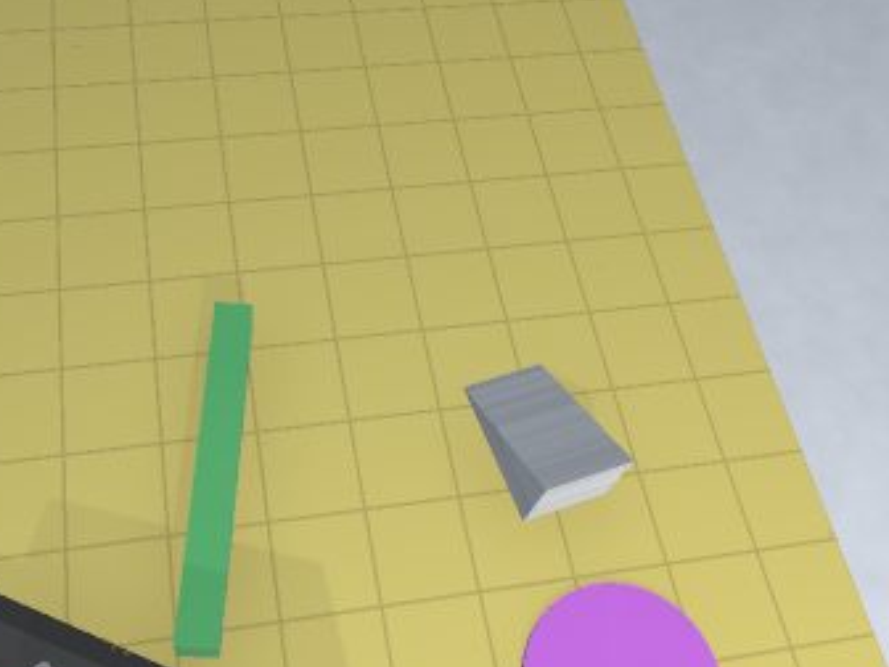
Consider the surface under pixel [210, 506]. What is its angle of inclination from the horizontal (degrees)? about 0°
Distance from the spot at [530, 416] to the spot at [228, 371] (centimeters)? about 16.4 cm
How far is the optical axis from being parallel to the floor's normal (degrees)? about 30°
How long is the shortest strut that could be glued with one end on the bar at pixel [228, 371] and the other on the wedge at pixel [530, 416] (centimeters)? about 12.2 cm
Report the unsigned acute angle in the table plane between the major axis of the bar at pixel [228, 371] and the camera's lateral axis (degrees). about 90°
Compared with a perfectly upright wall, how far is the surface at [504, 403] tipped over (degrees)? about 59°
